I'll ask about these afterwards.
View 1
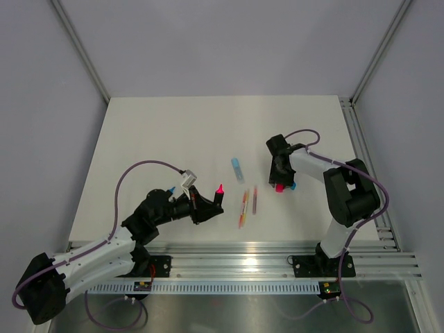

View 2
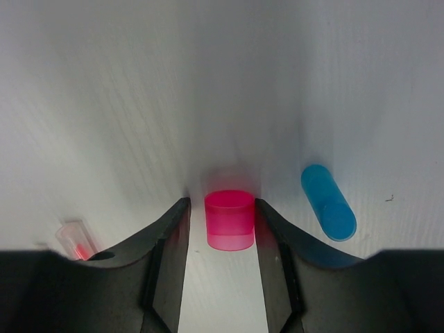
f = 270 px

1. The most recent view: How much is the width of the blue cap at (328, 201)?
0.6 in
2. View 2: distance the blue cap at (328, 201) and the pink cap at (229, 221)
1.9 in
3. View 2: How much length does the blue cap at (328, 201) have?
1.6 in
